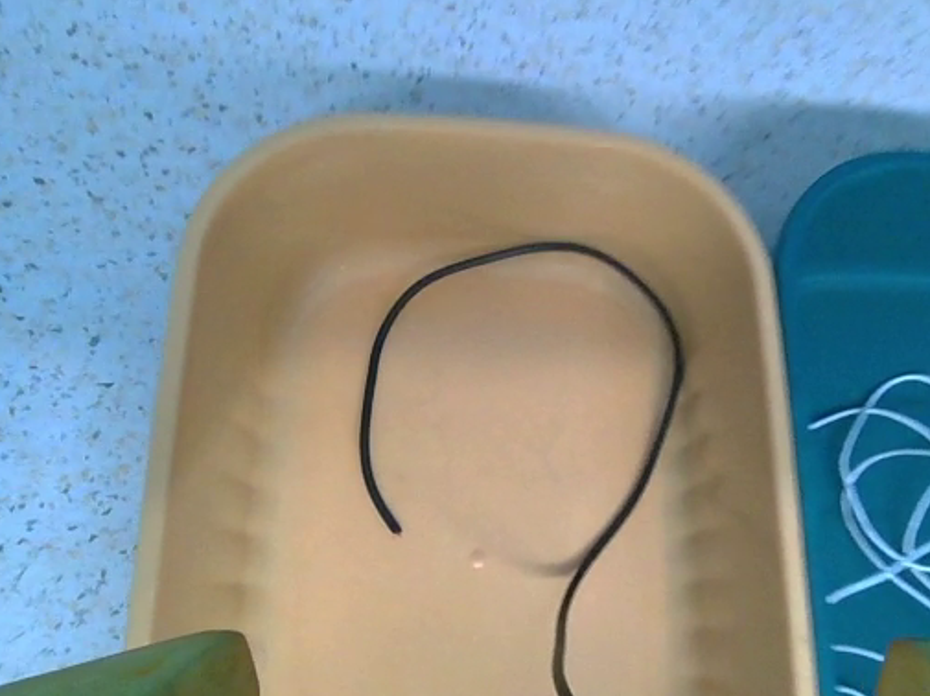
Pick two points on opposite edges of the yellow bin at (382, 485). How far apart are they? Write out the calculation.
True size ≈ 16.3 cm
Edge pixels: (148, 485), (794, 485)
Apparent size = 794 − 148 = 646 px
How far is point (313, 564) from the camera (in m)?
0.228
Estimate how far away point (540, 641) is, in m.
0.233
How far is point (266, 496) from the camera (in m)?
0.225
